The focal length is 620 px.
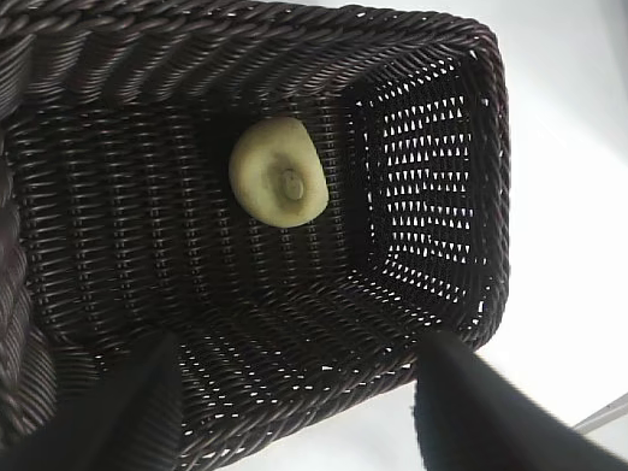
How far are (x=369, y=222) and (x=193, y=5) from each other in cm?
22.5

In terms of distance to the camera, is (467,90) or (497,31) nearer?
(467,90)

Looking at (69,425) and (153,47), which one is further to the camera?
(153,47)

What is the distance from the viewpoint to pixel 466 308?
0.377m

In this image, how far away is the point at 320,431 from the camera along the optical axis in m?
0.426

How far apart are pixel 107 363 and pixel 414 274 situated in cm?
19.6

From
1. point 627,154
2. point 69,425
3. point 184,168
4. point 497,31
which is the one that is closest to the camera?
point 69,425

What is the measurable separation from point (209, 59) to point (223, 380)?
151 millimetres

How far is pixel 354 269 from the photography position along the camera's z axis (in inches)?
16.69

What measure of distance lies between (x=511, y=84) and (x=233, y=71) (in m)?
0.292

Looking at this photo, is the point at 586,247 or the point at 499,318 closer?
the point at 499,318

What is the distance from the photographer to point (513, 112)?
52.3cm

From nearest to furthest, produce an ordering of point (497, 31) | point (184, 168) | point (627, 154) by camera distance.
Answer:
point (184, 168) → point (497, 31) → point (627, 154)

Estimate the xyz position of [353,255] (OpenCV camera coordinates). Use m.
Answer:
(0.027, 0.014, 0.423)

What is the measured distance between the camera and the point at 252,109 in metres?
0.366

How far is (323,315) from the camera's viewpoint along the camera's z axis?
0.372 m

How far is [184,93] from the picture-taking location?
0.337 m

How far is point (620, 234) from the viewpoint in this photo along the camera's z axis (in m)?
0.640

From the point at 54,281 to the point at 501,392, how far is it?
0.269 m

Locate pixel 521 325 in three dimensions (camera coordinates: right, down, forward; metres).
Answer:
(0.183, 0.079, 0.552)

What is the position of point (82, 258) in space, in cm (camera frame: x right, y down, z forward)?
(-11.8, 1.2, 31.6)

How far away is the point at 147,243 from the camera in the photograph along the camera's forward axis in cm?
33.6

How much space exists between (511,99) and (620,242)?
0.225 meters
